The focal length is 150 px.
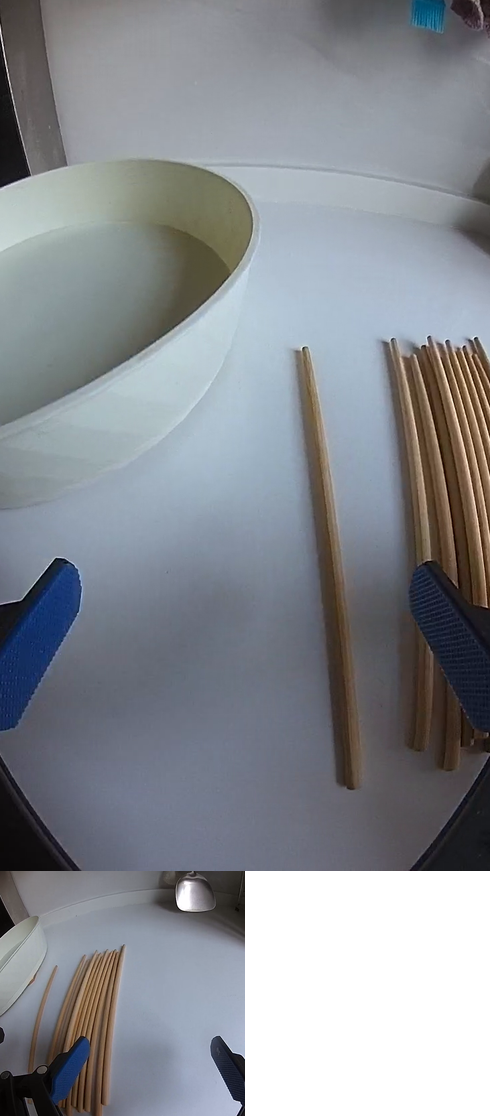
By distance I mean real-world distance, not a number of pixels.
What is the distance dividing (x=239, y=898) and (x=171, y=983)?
13.28 inches

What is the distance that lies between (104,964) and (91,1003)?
0.073 metres

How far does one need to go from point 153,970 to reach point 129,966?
0.128ft

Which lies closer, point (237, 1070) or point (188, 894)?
point (237, 1070)

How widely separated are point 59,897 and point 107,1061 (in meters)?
0.471

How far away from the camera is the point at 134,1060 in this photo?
0.487ft

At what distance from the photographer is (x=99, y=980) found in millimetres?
221

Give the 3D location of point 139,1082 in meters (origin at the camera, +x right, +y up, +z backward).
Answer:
(0.014, -0.090, -0.133)

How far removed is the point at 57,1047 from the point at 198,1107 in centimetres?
17.8

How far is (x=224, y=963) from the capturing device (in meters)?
0.190

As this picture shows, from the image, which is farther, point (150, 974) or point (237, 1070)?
point (150, 974)

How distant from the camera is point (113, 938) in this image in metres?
0.282

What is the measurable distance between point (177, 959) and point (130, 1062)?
0.526 feet

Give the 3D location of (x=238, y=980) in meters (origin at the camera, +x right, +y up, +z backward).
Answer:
(0.163, 0.021, -0.168)

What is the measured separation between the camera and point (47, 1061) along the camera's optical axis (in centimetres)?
17.0

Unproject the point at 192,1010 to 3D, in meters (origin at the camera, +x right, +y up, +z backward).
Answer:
(0.081, -0.019, -0.163)

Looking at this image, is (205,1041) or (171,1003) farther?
(171,1003)

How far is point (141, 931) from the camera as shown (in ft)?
0.906

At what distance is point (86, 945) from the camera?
0.290 meters

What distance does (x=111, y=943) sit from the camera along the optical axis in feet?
0.896

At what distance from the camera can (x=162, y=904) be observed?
33.8 cm

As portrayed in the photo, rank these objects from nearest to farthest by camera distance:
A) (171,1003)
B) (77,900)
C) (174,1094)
(174,1094)
(171,1003)
(77,900)

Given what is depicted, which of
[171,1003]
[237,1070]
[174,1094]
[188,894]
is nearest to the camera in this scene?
[237,1070]
